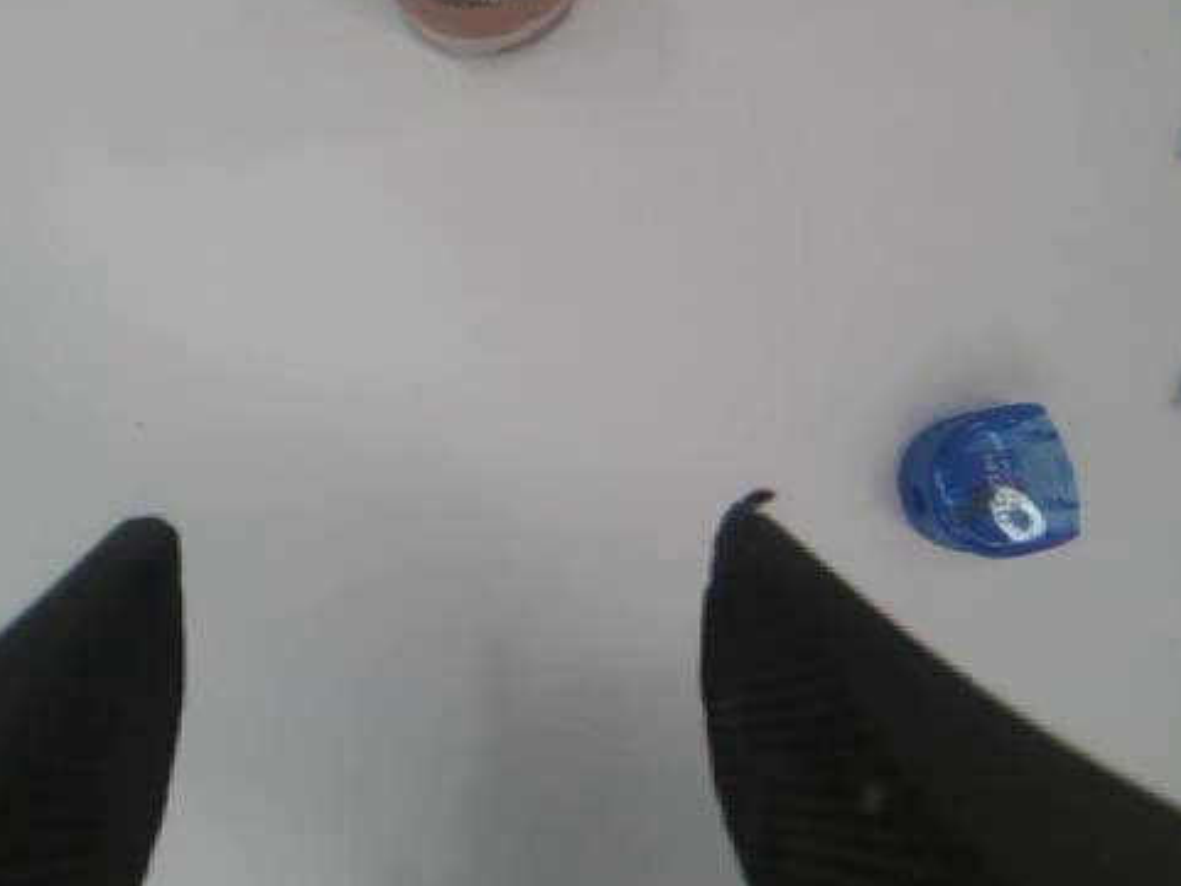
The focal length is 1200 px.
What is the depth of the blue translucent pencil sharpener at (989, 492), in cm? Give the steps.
Physical size ~ 3.5 cm
Opposite edges: (972, 416), (1004, 555)
Size in pixels = sqrt((1004 - 972)**2 + (555 - 416)**2) = 143 px
Depth = focal length * physical size / size in pixels = 1200 * 3.5 / 143 = 29.4 cm
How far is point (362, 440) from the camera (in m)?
0.33
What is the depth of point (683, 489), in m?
0.33
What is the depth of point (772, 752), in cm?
10.0
